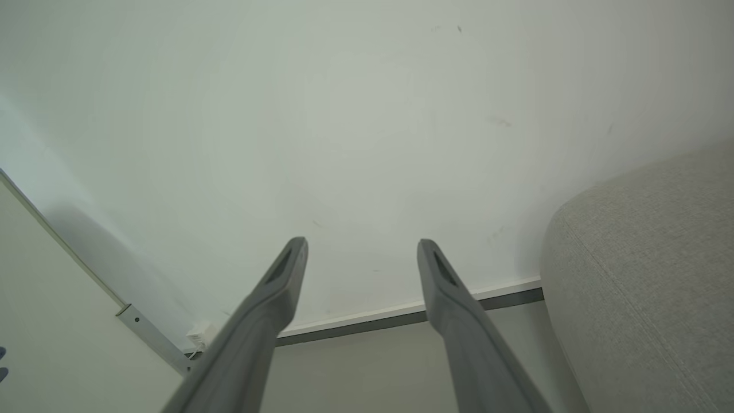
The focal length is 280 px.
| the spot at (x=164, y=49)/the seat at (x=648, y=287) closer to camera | The seat at (x=648, y=287). |
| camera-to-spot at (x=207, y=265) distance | 81.1cm. |
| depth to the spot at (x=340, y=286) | 75.6cm. |
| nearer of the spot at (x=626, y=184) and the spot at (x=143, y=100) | The spot at (x=626, y=184). |
